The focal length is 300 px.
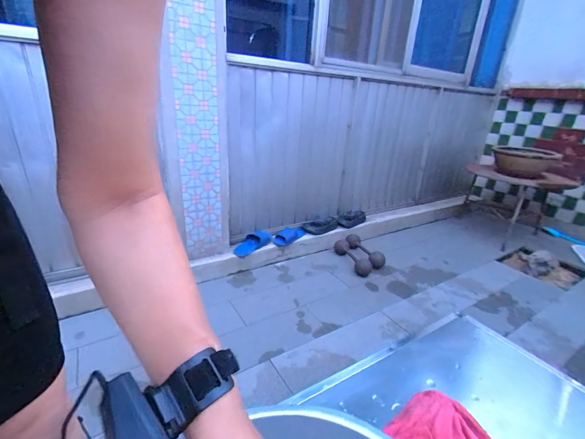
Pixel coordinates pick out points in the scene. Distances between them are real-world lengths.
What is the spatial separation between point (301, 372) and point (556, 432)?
875 millimetres

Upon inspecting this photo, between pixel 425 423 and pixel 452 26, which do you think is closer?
pixel 425 423

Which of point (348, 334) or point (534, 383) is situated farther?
point (348, 334)

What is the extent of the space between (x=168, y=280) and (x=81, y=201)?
0.102 metres

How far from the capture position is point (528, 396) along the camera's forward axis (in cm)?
47.7

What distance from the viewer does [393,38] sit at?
1.831 metres

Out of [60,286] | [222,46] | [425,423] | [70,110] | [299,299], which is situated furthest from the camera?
[299,299]

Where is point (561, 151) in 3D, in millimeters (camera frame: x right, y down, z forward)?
(1855, -470, 2068)

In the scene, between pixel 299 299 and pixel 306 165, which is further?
pixel 306 165

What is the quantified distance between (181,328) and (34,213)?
0.448 meters

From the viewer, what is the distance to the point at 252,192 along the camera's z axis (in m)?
1.829

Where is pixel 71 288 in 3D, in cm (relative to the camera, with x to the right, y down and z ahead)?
(-42.4, 13.2, 57.9)

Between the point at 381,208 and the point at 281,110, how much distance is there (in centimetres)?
141.7

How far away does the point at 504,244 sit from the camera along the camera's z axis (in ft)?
7.966

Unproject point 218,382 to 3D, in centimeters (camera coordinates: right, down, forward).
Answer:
(-5.5, 12.0, 22.1)

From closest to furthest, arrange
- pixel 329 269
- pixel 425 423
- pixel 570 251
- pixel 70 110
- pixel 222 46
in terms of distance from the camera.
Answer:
pixel 70 110, pixel 425 423, pixel 222 46, pixel 329 269, pixel 570 251

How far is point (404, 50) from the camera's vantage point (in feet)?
6.029

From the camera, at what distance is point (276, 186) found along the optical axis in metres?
1.956

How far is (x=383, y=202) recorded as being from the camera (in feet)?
8.925

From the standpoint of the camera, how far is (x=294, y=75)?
167.4cm

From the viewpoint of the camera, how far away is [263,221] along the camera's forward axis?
193.2cm

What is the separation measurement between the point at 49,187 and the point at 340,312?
4.335ft

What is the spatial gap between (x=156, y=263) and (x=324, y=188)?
79.29 inches
